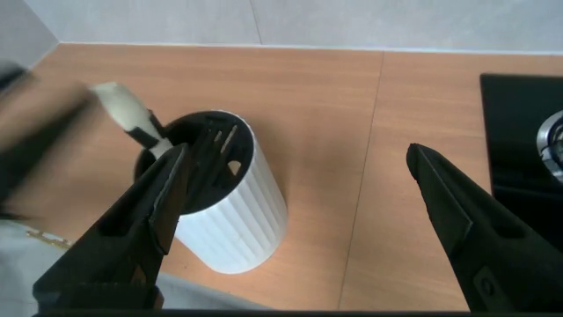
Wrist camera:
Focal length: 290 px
In this image, the depth of the holder located at (230, 219) is roughly 32.2 centimetres.
The actual distance between point (76, 87) and the holder located at (230, 219) is close to 88.9 centimetres.
The range from the camera to point (76, 87) is 90.7 centimetres.
Of point (252, 158) and point (433, 90), the shallower in depth is point (252, 158).
